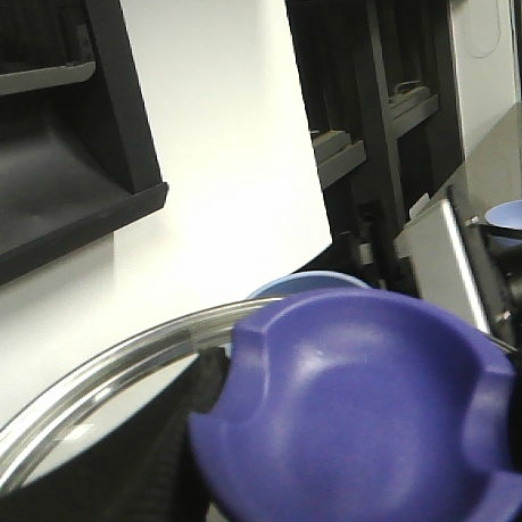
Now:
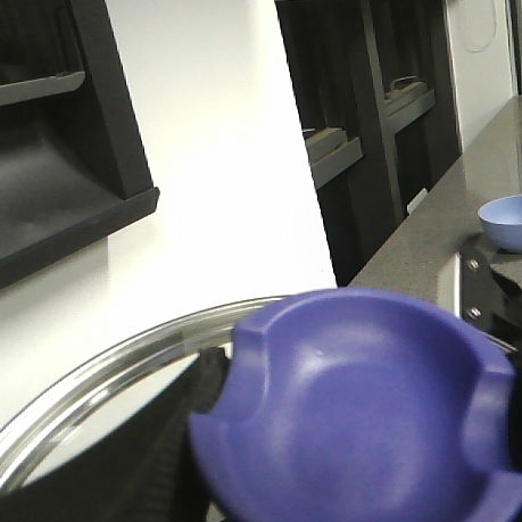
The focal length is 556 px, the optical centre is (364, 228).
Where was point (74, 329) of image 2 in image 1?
[78, 326]
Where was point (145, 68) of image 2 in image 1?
[154, 62]
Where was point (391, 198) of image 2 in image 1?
[394, 201]
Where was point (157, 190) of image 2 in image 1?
[166, 185]
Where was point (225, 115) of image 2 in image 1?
[234, 112]
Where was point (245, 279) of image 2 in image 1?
[250, 279]
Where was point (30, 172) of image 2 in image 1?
[37, 163]
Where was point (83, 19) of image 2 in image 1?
[95, 9]
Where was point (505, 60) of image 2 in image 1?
[509, 66]
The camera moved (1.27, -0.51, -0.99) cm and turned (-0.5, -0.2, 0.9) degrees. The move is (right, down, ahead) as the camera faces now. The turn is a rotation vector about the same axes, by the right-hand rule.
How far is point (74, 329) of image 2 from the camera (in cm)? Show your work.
Same point in image 1: (78, 326)
Lens distortion: small
Corrected for the turn = (78, 326) rotated by (0.5, 0.2, -0.9) degrees = (82, 325)
Disparity in x = 82 - 74 = 8 px, too small to triangulate
Estimated depth ≈ 50.6 cm
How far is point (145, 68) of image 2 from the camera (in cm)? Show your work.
Same point in image 1: (154, 62)
Lens distortion: small
Corrected for the turn = (154, 62) rotated by (0.5, 0.2, -0.9) degrees = (153, 60)
Disparity in x = 153 - 145 = 8 px, too small to triangulate
Estimated depth ≈ 57.2 cm
